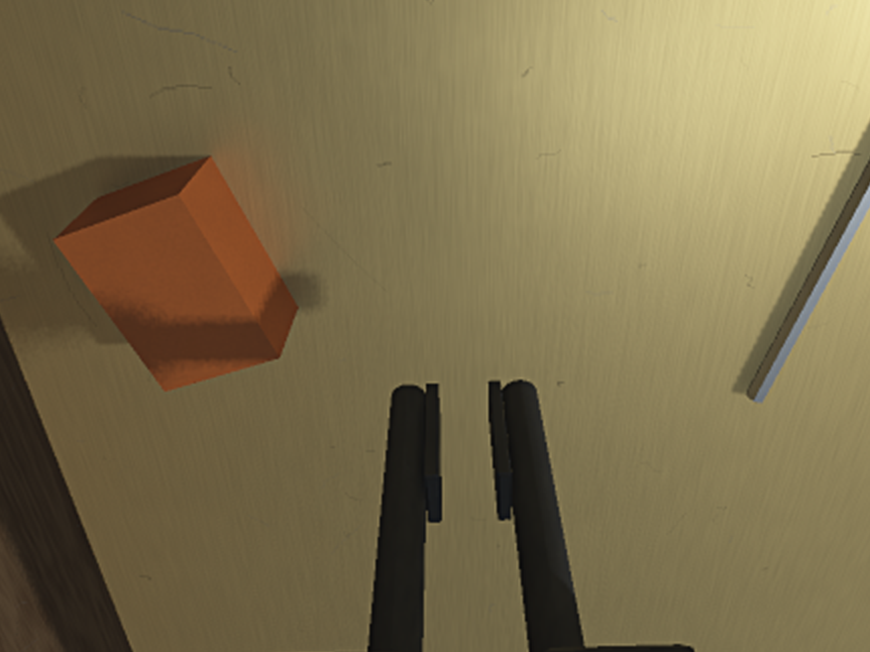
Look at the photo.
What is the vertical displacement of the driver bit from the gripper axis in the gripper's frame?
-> 0.018 m up
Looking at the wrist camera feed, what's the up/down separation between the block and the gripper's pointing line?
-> 0.014 m up
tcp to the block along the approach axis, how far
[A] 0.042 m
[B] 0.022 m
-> [B]
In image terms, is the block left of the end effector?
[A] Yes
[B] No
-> [A]
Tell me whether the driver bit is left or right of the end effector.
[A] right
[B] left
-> [A]
